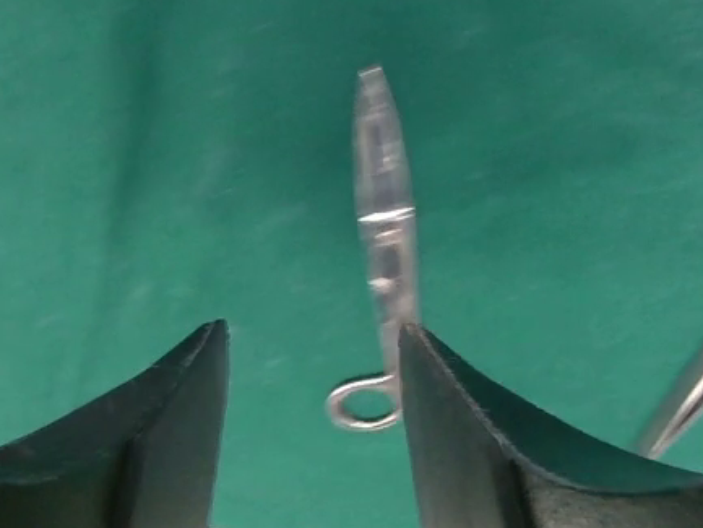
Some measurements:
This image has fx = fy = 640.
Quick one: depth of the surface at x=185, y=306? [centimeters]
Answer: 18.5 cm
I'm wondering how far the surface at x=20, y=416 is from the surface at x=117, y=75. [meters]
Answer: 0.142 m
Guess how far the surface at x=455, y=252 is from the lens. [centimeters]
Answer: 17.6 cm
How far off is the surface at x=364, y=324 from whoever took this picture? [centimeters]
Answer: 19.4 cm
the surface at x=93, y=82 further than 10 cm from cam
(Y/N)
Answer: Y
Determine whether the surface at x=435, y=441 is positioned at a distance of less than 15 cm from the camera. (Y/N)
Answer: Y
